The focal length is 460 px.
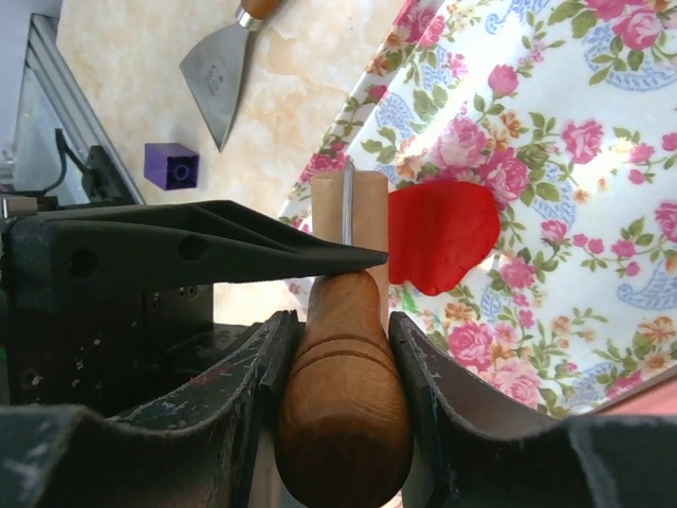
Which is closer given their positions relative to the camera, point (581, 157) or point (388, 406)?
point (388, 406)

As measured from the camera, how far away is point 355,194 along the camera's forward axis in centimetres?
20.2

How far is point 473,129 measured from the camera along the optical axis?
24.1cm

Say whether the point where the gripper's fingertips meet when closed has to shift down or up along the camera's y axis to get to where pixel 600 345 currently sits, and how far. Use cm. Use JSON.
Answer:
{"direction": "down", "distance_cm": 2.4}

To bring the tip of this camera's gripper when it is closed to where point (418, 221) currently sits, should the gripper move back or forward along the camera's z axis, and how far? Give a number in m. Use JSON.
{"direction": "forward", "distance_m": 0.117}

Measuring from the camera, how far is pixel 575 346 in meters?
0.228

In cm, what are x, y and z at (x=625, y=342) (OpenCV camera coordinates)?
(13.8, 4.2, 21.3)

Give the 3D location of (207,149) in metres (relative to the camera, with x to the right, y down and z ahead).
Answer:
(-0.114, -0.091, 0.405)

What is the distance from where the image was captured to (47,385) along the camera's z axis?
0.127 meters

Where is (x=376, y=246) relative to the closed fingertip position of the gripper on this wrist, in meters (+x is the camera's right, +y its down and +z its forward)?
(0.015, -0.025, 0.055)

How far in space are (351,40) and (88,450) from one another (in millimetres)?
290

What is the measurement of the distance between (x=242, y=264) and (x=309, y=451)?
7.7 centimetres

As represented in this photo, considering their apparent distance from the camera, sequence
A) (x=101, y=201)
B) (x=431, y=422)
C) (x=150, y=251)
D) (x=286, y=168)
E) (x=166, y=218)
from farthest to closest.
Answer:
(x=101, y=201) → (x=286, y=168) → (x=166, y=218) → (x=150, y=251) → (x=431, y=422)

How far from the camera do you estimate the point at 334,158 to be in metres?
0.308

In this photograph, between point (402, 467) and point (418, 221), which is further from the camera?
point (418, 221)

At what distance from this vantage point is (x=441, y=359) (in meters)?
0.100

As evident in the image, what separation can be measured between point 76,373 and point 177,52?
351 millimetres

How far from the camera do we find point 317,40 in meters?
0.302

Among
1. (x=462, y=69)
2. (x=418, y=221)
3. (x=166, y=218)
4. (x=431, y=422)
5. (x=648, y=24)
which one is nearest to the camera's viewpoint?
(x=431, y=422)

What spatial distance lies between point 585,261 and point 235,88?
279mm

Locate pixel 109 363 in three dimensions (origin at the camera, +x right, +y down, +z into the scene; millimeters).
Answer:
(-74, 35, 150)

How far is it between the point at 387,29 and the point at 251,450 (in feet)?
0.829

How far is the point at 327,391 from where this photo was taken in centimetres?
9.3

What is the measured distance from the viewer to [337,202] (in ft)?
0.656

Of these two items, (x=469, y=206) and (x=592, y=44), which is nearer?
(x=592, y=44)

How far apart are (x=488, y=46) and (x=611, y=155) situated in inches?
3.22

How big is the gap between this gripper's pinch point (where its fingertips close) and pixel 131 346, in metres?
0.075
